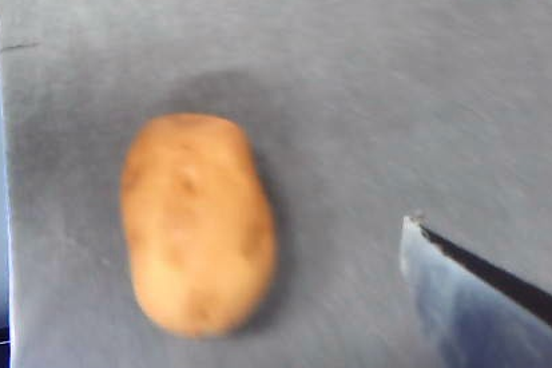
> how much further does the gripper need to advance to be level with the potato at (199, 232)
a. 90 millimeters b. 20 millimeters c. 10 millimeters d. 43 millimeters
a
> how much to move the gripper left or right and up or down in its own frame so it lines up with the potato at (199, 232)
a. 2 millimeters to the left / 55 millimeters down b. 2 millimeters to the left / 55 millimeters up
a
